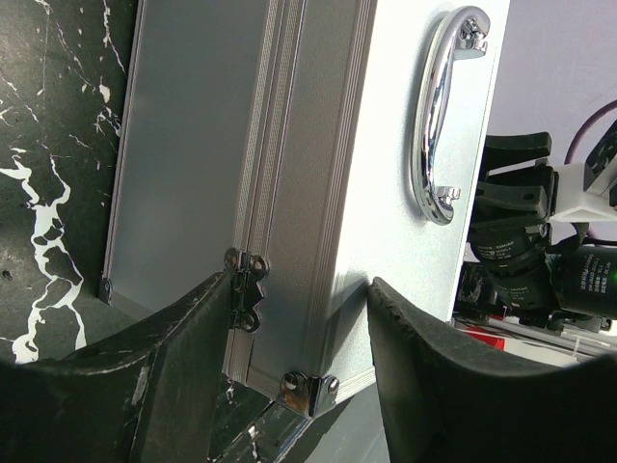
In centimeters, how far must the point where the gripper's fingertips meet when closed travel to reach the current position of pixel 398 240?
4.7

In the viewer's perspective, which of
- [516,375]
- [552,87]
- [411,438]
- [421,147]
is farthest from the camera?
[552,87]

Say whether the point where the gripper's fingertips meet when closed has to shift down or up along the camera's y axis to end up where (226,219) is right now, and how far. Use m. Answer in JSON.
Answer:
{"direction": "up", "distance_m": 0.025}

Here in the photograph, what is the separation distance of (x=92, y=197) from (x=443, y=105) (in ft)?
0.616

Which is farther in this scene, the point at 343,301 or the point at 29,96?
the point at 29,96

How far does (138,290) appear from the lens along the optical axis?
0.647 feet

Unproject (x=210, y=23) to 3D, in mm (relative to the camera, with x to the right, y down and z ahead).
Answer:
(-38, -87, 155)

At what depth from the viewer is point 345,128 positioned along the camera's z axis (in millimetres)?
123

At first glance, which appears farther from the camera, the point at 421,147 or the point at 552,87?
the point at 552,87

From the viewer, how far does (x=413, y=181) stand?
0.520 feet

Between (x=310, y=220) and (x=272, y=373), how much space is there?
0.059m

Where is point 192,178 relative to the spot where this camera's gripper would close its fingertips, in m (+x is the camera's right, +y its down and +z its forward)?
(-0.045, -0.043, 0.013)

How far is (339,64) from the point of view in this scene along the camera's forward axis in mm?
122

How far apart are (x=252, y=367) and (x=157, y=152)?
108 mm

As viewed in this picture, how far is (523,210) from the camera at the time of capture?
0.273 m

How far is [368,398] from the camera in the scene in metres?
0.570

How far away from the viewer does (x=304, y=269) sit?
131mm

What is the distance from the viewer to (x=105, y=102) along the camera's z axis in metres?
0.208

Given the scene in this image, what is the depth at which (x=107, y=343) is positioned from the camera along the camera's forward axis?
0.080 metres

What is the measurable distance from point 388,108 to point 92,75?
0.163m

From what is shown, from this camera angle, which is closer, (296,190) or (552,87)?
(296,190)

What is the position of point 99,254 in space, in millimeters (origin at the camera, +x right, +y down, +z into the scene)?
(-118, 12, 220)

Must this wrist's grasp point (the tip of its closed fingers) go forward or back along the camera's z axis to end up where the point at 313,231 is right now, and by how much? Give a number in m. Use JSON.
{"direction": "back", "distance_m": 0.020}

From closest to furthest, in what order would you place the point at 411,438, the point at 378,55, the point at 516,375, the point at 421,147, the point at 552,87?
1. the point at 516,375
2. the point at 411,438
3. the point at 378,55
4. the point at 421,147
5. the point at 552,87

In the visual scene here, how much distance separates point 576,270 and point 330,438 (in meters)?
0.354

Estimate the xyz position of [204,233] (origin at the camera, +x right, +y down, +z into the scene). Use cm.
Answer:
(-4.1, 0.0, 15.9)

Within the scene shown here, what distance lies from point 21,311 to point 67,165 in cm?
7.9
